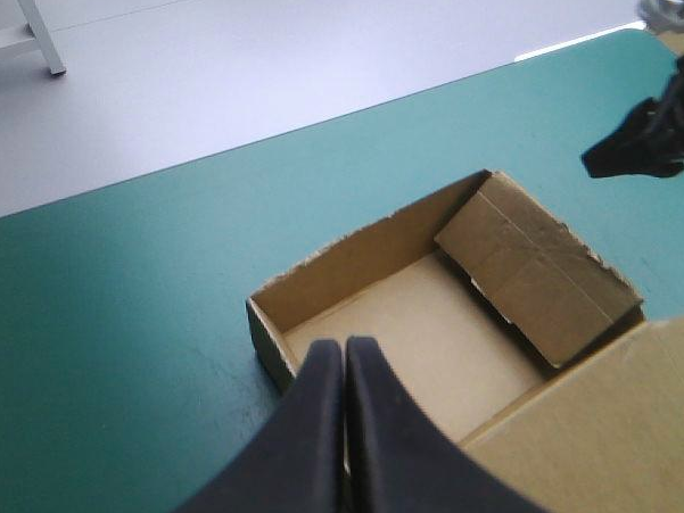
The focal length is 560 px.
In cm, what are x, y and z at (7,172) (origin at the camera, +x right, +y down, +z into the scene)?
(-74.8, -18.9, 125.8)

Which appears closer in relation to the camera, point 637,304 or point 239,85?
point 637,304

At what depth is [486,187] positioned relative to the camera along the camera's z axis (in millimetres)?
528

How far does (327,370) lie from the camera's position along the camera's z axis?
0.101m

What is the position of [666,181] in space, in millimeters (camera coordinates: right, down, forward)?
(384, -90, 674)

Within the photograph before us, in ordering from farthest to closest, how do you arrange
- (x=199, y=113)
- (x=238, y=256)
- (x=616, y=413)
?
(x=199, y=113), (x=238, y=256), (x=616, y=413)

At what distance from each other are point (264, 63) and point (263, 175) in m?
0.932

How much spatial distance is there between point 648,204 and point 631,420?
1.089 ft

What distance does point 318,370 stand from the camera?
0.100m

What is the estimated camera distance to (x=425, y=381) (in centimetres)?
53.8

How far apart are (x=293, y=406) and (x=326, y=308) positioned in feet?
1.576

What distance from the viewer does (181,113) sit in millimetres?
1372

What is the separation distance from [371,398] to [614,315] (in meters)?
0.439

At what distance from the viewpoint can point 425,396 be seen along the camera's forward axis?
531 mm

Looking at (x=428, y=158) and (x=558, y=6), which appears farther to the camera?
(x=558, y=6)

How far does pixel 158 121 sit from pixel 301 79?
1.238 feet

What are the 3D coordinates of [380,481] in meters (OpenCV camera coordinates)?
(0.005, 0.027, 0.070)

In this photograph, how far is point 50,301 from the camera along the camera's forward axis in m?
0.568

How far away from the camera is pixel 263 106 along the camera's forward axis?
139.4 cm

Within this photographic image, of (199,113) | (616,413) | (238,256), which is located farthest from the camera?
(199,113)

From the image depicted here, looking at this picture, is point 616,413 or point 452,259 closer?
point 616,413

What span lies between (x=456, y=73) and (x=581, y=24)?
1.493ft

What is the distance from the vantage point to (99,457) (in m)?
0.495
